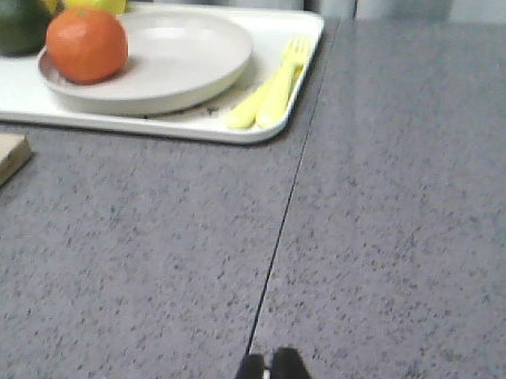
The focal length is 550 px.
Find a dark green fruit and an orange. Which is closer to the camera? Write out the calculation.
Dark green fruit: at (9, 20), depth ≈ 54.4 cm
Orange: at (86, 39), depth ≈ 48.8 cm
Depths: 48.8 < 54.4
Closer to the camera: orange
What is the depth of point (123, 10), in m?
0.640
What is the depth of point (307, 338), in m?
0.289
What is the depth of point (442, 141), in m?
0.439
